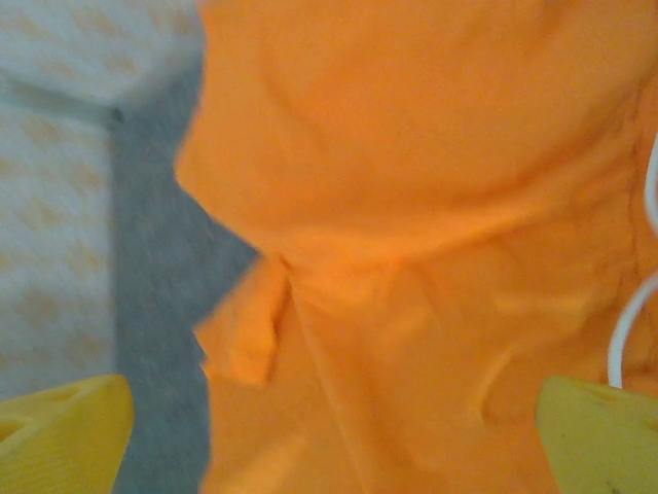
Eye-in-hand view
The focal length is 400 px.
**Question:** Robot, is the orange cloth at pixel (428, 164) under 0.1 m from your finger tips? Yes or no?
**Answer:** No.

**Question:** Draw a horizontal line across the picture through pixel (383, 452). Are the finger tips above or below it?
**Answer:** Above.

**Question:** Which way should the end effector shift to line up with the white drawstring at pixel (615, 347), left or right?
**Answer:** Right.

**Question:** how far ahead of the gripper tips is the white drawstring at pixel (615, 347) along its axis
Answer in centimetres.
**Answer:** 8.2 cm.

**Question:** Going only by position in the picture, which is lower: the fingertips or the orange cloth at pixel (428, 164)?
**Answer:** The fingertips.

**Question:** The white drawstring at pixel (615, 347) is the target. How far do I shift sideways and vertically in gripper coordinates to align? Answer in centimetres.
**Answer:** 13.5 cm right and 5.6 cm down.

